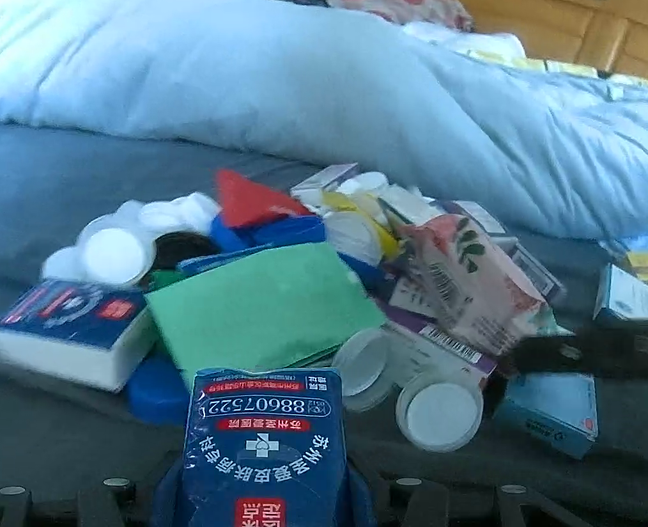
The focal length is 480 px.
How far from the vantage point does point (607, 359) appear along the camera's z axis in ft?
0.559

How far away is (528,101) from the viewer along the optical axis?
0.569m

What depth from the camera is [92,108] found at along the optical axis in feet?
1.688

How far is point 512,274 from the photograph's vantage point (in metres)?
0.215

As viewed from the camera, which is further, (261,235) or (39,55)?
(39,55)

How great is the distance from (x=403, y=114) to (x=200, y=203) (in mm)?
345

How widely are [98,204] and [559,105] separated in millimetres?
607

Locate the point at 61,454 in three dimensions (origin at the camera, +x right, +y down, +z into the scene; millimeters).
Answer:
(-100, 70, 152)

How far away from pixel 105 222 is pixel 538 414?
244 millimetres

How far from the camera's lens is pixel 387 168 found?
55.5 cm

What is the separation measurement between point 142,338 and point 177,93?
0.410m

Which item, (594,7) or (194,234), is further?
(594,7)

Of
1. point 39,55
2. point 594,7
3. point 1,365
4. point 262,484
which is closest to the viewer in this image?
point 262,484

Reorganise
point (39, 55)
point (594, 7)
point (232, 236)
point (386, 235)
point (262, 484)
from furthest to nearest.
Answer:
point (594, 7)
point (39, 55)
point (386, 235)
point (232, 236)
point (262, 484)

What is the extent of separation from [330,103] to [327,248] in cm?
34.9

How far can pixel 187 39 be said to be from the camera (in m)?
0.519

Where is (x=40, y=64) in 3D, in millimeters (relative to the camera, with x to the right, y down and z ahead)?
(-339, -267, 489)

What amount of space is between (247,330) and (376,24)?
0.580 meters

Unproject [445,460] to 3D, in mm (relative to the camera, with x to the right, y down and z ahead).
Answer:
(54, 82, 189)

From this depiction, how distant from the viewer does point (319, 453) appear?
0.113 meters

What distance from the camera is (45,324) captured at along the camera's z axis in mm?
184

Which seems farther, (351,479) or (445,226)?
(445,226)

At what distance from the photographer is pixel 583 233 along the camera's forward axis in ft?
1.847
